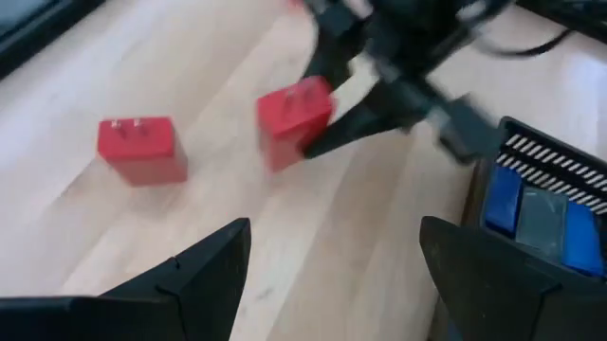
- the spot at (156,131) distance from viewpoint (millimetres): 206
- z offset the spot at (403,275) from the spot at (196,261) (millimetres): 171
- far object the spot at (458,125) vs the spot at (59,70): spot at (59,70)
